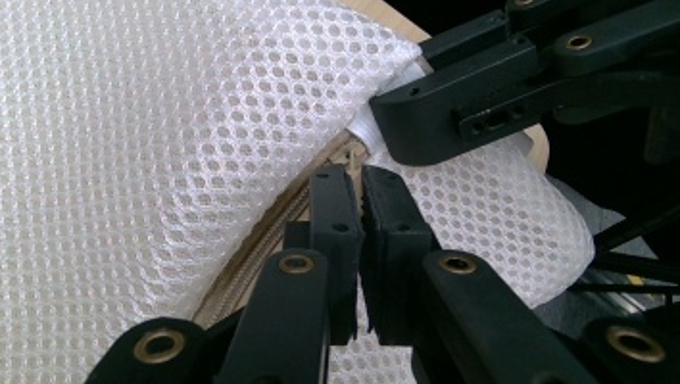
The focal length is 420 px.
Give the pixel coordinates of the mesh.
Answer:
(110,144)

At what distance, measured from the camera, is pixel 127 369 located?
5.3cm

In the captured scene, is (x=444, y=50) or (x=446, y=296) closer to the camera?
(x=446, y=296)

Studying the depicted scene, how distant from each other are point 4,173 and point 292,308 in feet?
0.360

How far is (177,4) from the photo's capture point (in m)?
0.134

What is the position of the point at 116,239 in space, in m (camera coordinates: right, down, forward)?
(-0.064, 0.014, 0.117)

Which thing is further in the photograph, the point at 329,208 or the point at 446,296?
the point at 329,208

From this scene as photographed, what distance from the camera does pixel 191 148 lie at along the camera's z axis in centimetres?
12.0

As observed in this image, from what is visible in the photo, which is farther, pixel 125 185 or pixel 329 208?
pixel 125 185

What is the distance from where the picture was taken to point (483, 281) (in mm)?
66

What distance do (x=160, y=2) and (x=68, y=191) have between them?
0.068 metres

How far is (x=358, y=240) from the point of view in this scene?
0.080 m

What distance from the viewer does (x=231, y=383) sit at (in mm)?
48

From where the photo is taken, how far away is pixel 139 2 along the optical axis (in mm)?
139

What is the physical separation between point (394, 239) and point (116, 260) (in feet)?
0.272

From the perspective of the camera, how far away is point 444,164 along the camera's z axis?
142 mm

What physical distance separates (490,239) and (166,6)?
0.133 metres

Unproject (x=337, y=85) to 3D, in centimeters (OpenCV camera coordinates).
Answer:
(-0.1, -3.0, 12.0)
